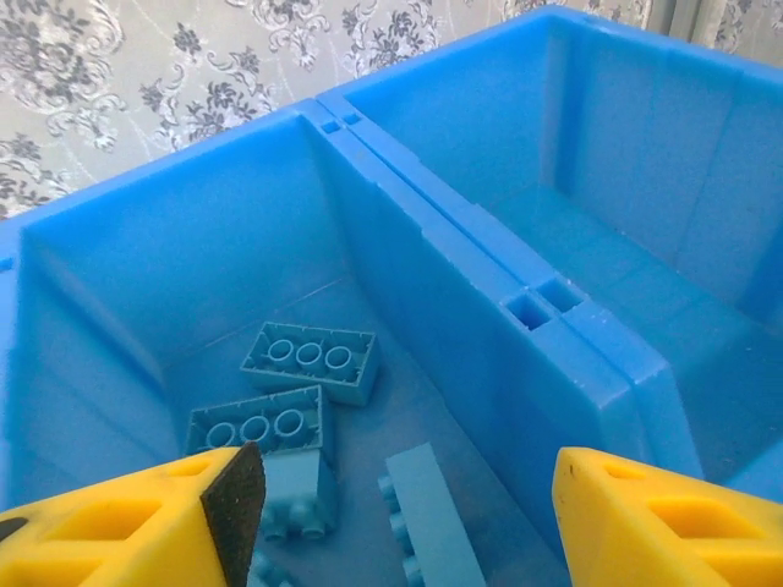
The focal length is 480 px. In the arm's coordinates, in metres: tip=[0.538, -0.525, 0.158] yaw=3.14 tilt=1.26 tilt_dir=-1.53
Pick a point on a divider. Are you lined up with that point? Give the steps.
Divider: pixel (477, 275)
Going straight down, the gripper lands: below the picture
Offset right in the picture ≈ 0.021 m
Offset up in the picture ≈ 0.062 m
Picture right, in the arm's axes = (cos(yaw), sin(yaw)) = (cos(3.14), sin(3.14)) = (-1.000, 0.002)
Picture up, in the arm's axes = (-sin(yaw), cos(yaw)) = (-0.002, -1.000)
Move = offset right × picture right + offset up × picture up = 0.021 × (-1.000, 0.002) + 0.062 × (-0.002, -1.000) = (-0.021, -0.062) m
Target = tip + move = (0.538, -0.525) + (-0.021, -0.062) = (0.517, -0.587) m
Distance to move = √((-0.021)² + (-0.062)²) = 0.065 m
Lined up (within 0.02 m)? 0.065 ≥ 0.02, so no
